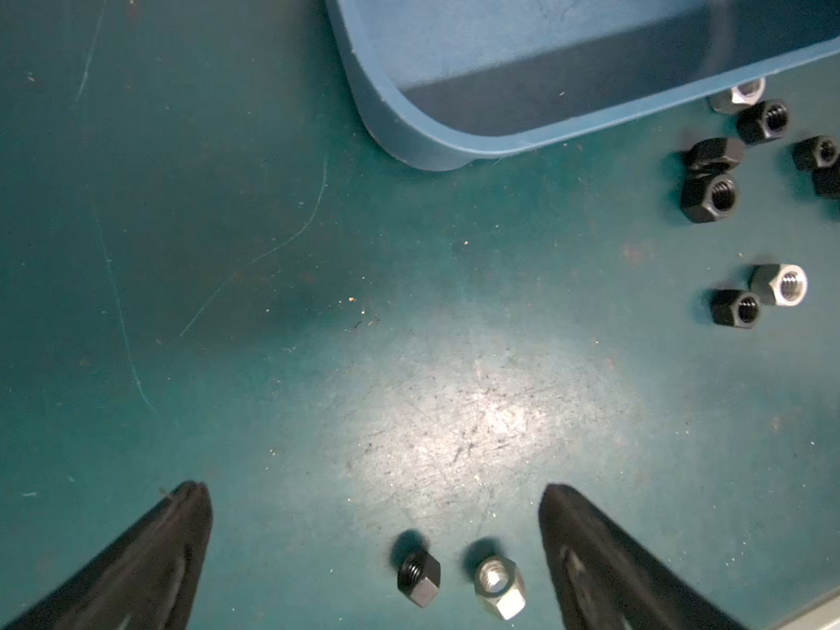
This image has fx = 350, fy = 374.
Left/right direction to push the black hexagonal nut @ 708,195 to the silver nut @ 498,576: left.
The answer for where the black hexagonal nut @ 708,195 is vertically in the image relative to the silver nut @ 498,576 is up.
